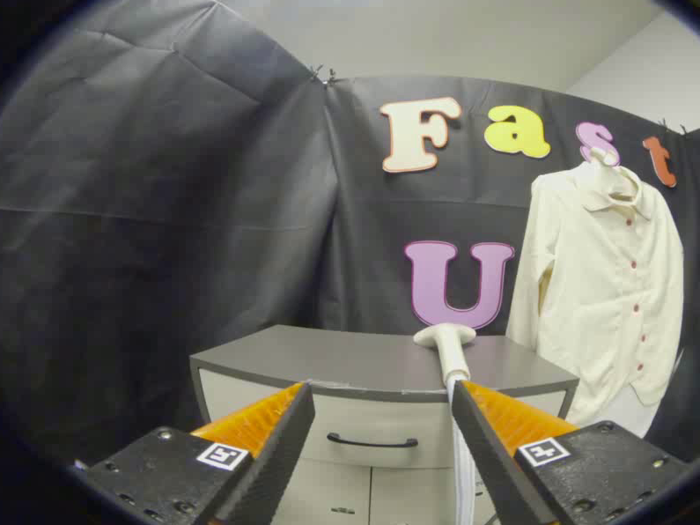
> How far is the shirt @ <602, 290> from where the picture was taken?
0.37 m
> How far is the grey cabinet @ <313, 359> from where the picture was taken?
0.40 m
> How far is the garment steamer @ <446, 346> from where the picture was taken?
0.36 m
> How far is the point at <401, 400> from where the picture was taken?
0.28 m
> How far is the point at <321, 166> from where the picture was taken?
0.82 m
